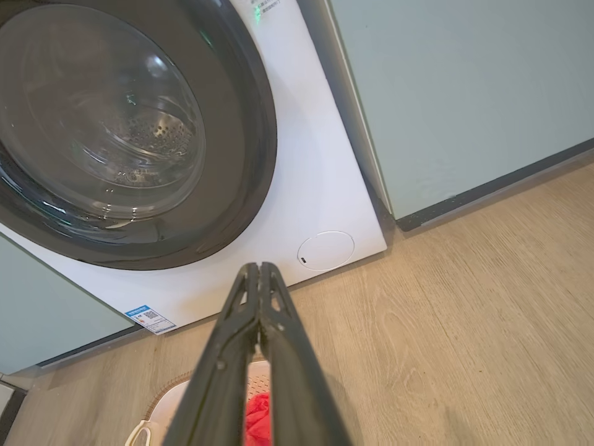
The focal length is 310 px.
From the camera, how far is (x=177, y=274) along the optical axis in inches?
23.08

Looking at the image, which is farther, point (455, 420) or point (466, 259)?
point (466, 259)

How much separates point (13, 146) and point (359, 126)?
50.7 centimetres

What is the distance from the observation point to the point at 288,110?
0.418 metres

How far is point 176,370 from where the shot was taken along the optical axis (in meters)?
0.665

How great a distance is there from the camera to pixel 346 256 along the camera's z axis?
62.8 cm

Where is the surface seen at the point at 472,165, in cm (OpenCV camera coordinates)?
(29.2, -9.7, 54.8)

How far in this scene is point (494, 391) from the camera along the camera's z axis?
17.24 inches

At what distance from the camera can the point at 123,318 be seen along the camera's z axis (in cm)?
67.8

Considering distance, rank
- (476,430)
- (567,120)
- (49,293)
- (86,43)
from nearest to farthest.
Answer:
(86,43), (476,430), (567,120), (49,293)

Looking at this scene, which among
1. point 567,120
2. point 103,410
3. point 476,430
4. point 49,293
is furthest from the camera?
point 103,410

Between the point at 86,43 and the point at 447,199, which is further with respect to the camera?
the point at 447,199

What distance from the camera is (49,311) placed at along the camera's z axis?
62.2 centimetres

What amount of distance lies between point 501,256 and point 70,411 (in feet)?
3.447

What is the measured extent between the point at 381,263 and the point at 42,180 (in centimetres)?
62.7

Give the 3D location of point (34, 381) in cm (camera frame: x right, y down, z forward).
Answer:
(-84.7, 51.9, 86.1)

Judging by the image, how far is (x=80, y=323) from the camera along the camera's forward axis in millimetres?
665

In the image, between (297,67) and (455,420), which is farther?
(455,420)

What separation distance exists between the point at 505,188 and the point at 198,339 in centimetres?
73.6

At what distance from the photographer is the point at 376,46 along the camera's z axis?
0.402m

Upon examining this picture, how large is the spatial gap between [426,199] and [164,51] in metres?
0.482

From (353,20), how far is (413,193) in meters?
0.303

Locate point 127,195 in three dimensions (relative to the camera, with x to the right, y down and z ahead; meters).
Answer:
(-0.285, -0.046, 0.479)
